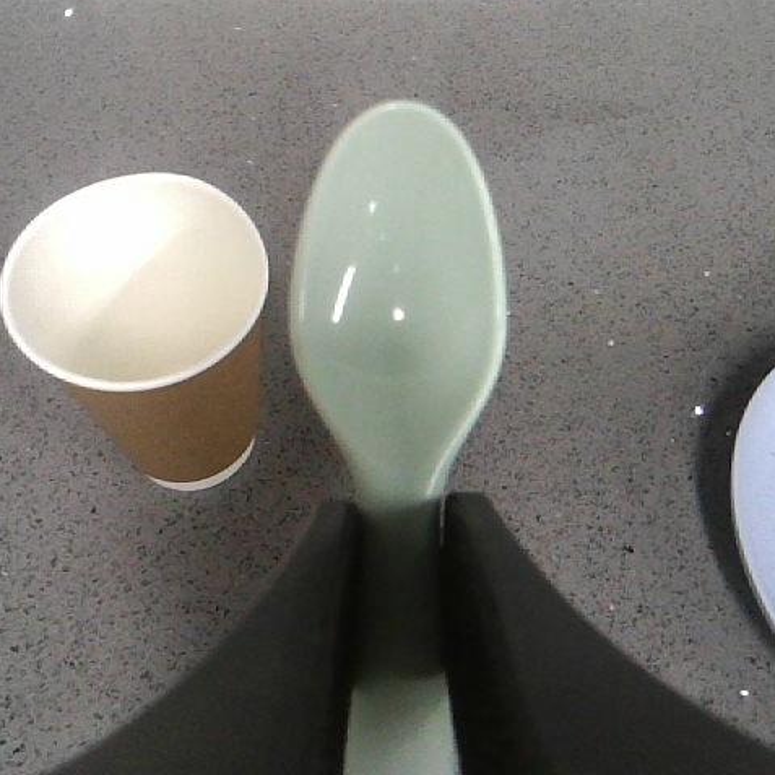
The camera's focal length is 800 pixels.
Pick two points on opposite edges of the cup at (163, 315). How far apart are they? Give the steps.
Physical size ≈ 8.4 cm
Endpoints: (79, 401), (253, 225)
Size in the image = √((253 - 79)² + (401 - 225)²) = 247 px
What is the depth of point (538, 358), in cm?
41.3
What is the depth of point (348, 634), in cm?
9.4
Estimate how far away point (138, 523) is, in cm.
35.7
